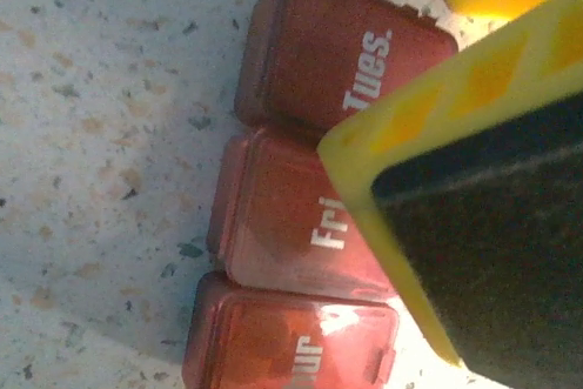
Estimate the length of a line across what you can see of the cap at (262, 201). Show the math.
Real span ≈ 3.3 cm
Endpoints: (229, 143), (316, 294)
Span in the image = √((316 − 229)² + (294 − 143)²) = 174 px
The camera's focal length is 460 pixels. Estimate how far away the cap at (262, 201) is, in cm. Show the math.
Depth = focal length × real span / span in the image = 460 × 3.3 / 174 = 8.7 cm
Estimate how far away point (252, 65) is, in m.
0.083
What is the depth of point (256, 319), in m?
0.084
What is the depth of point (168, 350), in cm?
9.7
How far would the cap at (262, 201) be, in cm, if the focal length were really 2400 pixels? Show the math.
Depth = focal length × real span / span in the image = 2400 × 3.3 / 174 = 45.5 cm
